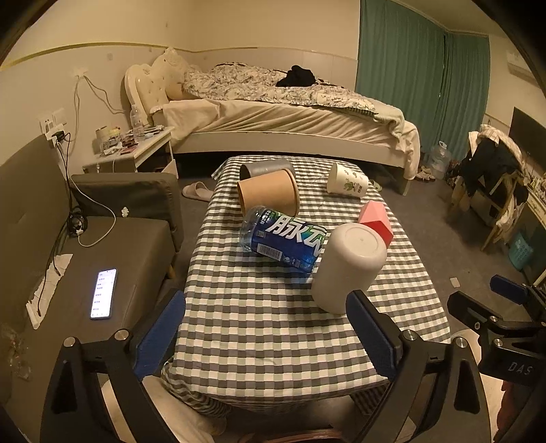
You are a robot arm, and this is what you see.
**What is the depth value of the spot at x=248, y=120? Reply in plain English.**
That's 118.2 cm.

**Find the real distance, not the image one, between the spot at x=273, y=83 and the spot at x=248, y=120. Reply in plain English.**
It's about 69.6 cm.

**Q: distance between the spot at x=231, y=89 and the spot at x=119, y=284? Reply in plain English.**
Straight line: 141.6 cm.

